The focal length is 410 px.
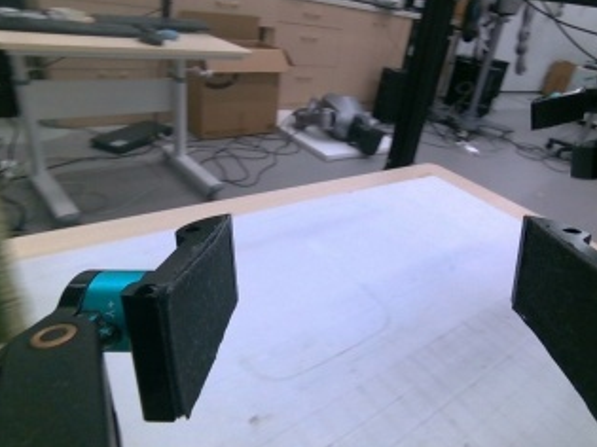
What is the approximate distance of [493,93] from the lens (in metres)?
3.63

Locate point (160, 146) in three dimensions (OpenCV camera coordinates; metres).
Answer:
(-0.726, -0.407, 2.246)

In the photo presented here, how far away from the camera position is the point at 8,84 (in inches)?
90.44

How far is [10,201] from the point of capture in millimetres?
1684

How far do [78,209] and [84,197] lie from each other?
0.310 ft

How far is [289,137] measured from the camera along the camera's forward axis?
8.694ft

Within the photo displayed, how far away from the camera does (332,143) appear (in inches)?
102.60

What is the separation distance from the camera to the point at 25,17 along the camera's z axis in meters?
1.32

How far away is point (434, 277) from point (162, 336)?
40.8 cm

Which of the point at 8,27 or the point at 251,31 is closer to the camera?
the point at 8,27

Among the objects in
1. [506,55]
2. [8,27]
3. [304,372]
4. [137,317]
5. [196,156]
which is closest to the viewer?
[137,317]

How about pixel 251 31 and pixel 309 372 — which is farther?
pixel 251 31

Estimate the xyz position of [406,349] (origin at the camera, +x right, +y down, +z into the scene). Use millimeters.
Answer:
(92, 108, 344)

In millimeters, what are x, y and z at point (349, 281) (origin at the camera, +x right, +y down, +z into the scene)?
(53, 59, 416)

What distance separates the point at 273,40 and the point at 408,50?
51.81 inches

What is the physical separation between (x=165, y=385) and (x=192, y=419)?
0.23m

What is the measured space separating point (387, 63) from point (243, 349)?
135.93 inches

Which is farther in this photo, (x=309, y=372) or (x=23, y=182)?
(x=23, y=182)

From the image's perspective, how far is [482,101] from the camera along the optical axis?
3589 millimetres

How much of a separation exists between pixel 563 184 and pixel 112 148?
2775 millimetres

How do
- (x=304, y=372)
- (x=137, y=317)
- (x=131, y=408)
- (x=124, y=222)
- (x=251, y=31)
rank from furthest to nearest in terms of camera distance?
(x=251, y=31), (x=124, y=222), (x=304, y=372), (x=131, y=408), (x=137, y=317)

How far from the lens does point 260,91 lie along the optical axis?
2513 millimetres

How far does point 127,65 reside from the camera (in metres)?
1.99
